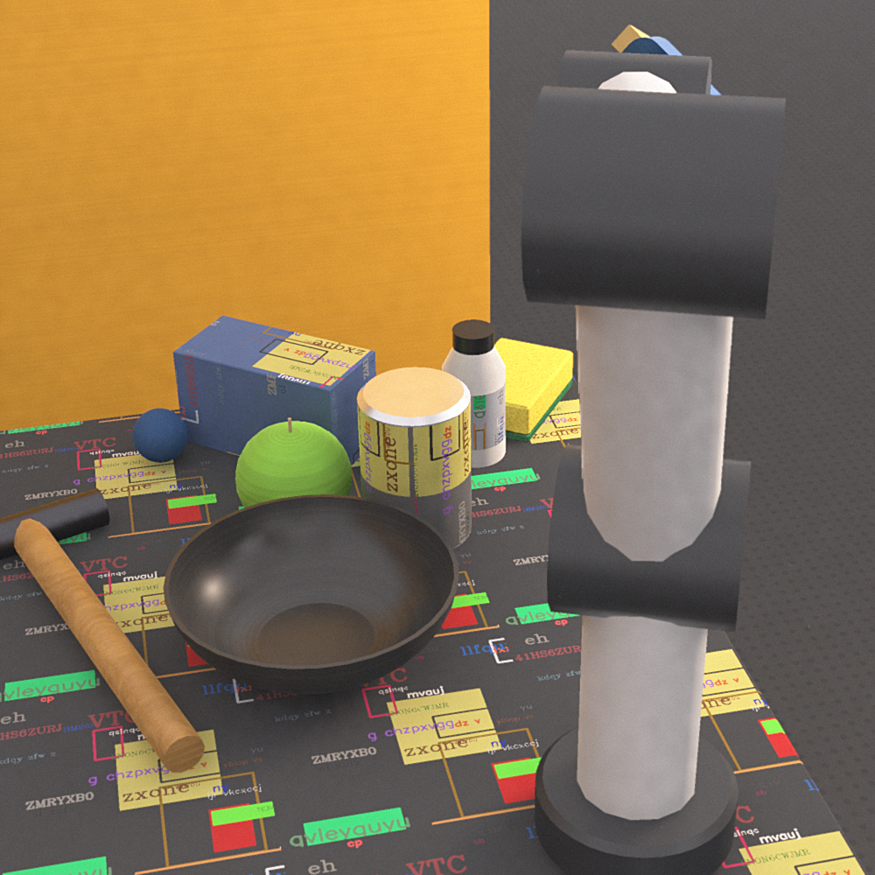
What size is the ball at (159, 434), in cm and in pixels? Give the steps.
True size ≈ 3.9 cm
Edges: (140, 416), (179, 454)
Size in the image = √((179 − 140)² + (454 − 416)²) = 54 px
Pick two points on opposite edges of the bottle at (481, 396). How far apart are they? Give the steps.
True size ≈ 10.8 cm
Edges: (460, 321), (499, 459)
Size in the image = √((499 − 460)² + (459 − 321)²) = 143 px
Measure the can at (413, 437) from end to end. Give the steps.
True size ≈ 9.8 cm
Edges: (413, 367), (415, 513)
Size in the image = √((415 − 413)² + (513 − 367)²) = 146 px
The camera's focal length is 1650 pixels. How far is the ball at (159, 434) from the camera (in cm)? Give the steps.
Depth = focal length × true size / size in the image = 1650 × 3.9 / 54 = 119.2 cm
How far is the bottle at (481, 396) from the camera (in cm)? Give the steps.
Depth = focal length × true size / size in the image = 1650 × 10.8 / 143 = 124.6 cm
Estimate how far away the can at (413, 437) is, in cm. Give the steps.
Depth = focal length × true size / size in the image = 1650 × 9.8 / 146 = 110.8 cm
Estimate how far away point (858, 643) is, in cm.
248.1
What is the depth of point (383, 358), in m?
1.647
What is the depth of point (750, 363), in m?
3.230
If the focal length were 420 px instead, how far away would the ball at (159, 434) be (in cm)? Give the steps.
Depth = focal length × true size / size in the image = 420 × 3.9 / 54 = 30.3 cm
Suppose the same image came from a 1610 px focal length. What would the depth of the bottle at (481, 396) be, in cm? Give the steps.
Depth = focal length × true size / size in the image = 1610 × 10.8 / 143 = 121.6 cm
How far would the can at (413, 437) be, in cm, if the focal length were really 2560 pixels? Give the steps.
Depth = focal length × true size / size in the image = 2560 × 9.8 / 146 = 171.8 cm
